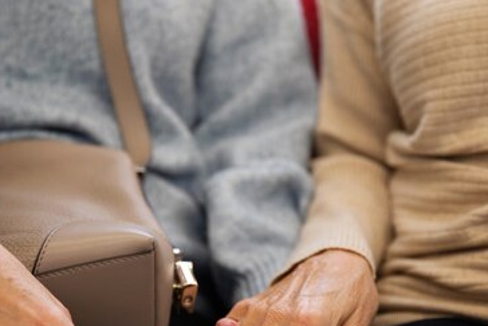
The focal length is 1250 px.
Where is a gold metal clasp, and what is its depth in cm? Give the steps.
Location: (184, 283)
Edges: (178, 248), (188, 311)
Size in the image = sqrt((188 - 178)^2 + (311 - 248)^2) = 64 px
Real size: about 3.7 cm
Depth = focal length * real size / size in the image = 1250 * 3.7 / 64 = 72.3 cm
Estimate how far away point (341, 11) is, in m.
0.894
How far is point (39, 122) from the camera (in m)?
0.847
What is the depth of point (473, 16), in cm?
78.3
